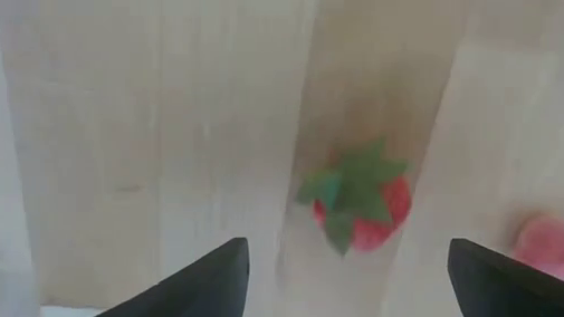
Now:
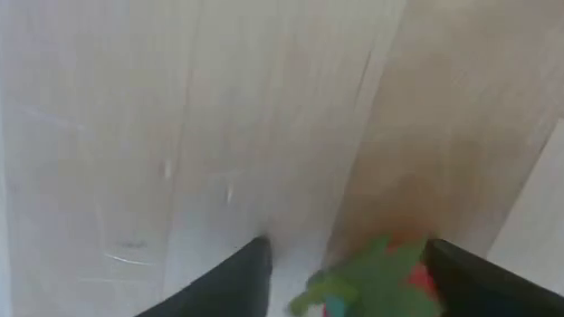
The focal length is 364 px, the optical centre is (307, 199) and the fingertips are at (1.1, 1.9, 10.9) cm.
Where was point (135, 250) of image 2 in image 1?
[131, 193]
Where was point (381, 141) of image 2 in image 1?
[324, 76]
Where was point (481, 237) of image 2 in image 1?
[415, 148]
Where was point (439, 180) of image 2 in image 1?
[374, 102]
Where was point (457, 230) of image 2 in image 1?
[395, 142]
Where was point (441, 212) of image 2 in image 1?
[380, 127]
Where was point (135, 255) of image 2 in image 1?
[132, 197]
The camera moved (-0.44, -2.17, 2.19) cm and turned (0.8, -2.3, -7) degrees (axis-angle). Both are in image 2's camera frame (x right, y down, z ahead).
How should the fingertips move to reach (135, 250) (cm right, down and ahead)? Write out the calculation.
Same point in image 1: (131, 193)
Lens distortion: small
With the camera's turn undone = (131, 193) rotated by (-0.8, 2.3, 7) degrees = (150, 178)
Disparity in y = 178 - 250 = -72 px
Pixels from centre = 178 - 199 = -21 px
Depth = (focal length * move down - pixels from centre * move ahead) / disparity = (364 * (-2.17) - (-21) * 2.19) / (-72) = (-789.88 - (-45.99)) / (-72) = -743.89 / (-72) = 10.3 cm
Right of the camera = (x - centre x) * depth / focal length = (135 - 307) * 10.3 / 364 = -4.9 cm
Down from the camera = (y - centre y) * depth / focal length = (250 - 199) * 10.3 / 364 = 1.4 cm
From the fingertips = (right, down, depth) - fingertips = (-4.9, 1.4, 10.3) - (1.1, 1.9, 10.9) = (-6.0, -0.5, -0.6) cm
Is that point where the fingertips would close? no
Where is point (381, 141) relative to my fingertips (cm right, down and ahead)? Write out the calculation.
Same point in image 1: (324, 76)
Lens distortion: small
With the camera's turn undone = (324, 76) rotated by (-0.8, 2.3, 7) degrees = (353, 85)
Disparity in y = 85 - 141 = -56 px
Pixels from centre = 85 - 199 = -114 px
Depth = (focal length * move down - pixels from centre * move ahead) / disparity = (364 * (-2.17) - (-114) * 2.19) / (-56) = (-789.88 - (-249.66)) / (-56) = -540.22 / (-56) = 9.6 cm
Right of the camera = (x - centre x) * depth / focal length = (381 - 307) * 9.6 / 364 = 2.0 cm
Down from the camera = (y - centre y) * depth / focal length = (141 - 199) * 9.6 / 364 = -1.5 cm
From the fingertips = (right, down, depth) - fingertips = (2.0, -1.5, 9.6) - (1.1, 1.9, 10.9) = (0.9, -3.4, -1.3) cm
Is that point where the fingertips would close? no
